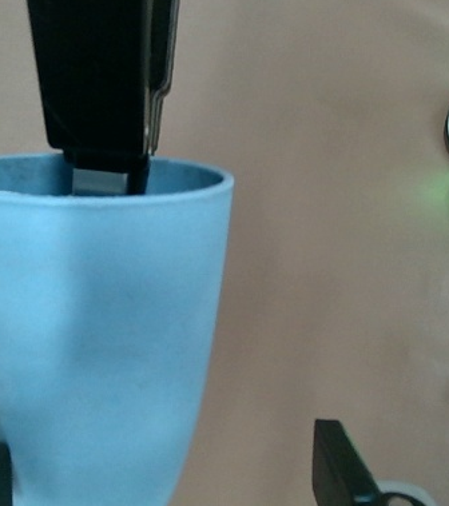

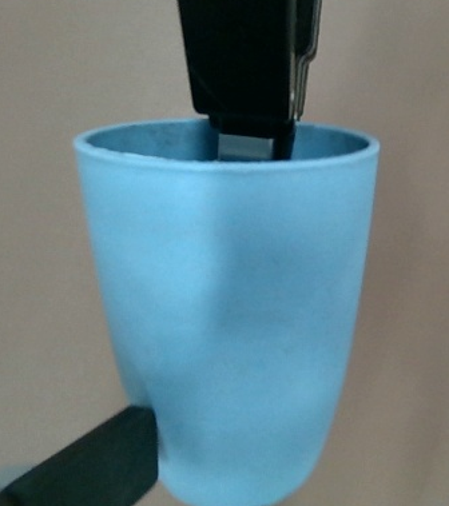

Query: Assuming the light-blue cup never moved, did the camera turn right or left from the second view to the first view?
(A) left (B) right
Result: B
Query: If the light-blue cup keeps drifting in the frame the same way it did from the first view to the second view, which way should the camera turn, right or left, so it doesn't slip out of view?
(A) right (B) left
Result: A
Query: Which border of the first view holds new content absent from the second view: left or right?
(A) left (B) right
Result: B
